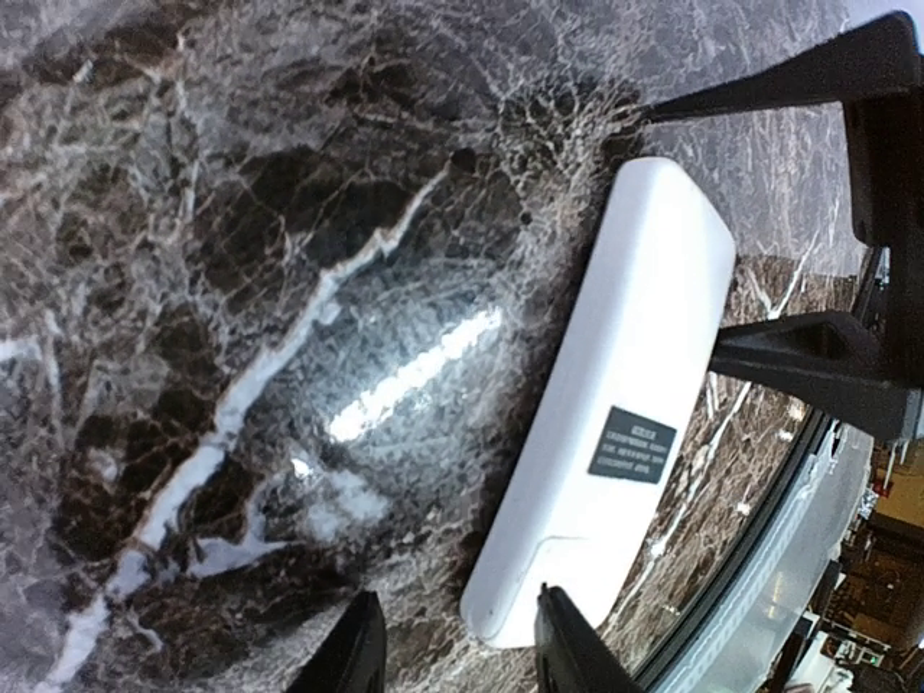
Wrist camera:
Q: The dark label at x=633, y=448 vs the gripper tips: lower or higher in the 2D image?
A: higher
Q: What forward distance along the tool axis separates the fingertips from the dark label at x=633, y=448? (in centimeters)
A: 3.6 cm
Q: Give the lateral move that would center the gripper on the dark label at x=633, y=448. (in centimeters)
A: 4.4 cm right
